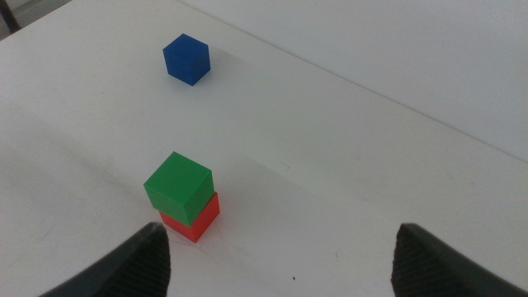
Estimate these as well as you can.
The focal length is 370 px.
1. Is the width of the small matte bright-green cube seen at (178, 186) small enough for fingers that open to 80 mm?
Yes.
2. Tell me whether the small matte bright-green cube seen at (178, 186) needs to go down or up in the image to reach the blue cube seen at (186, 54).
Up.
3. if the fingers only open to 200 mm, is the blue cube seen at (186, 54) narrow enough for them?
Yes.
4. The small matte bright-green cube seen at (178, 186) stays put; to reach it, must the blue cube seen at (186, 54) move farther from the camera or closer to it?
Closer.
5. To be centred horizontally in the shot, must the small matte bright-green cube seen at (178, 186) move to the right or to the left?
Right.
